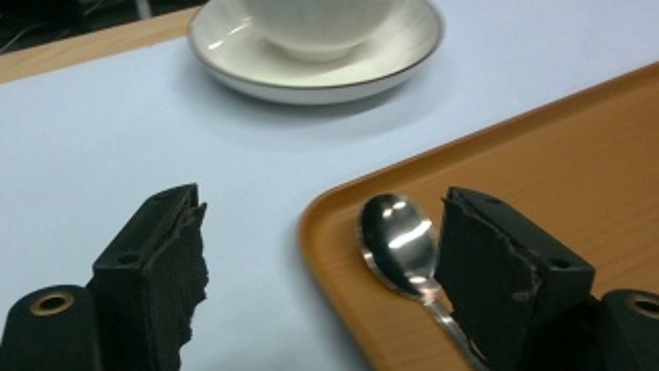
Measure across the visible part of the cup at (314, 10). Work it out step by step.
Physical size ≈ 9.3 cm
Endpoints: (246, 10), (389, 10)
Apparent size = 389 − 246 = 143 px
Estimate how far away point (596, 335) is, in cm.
6.8
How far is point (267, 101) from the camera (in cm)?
31.1
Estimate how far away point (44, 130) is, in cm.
30.2
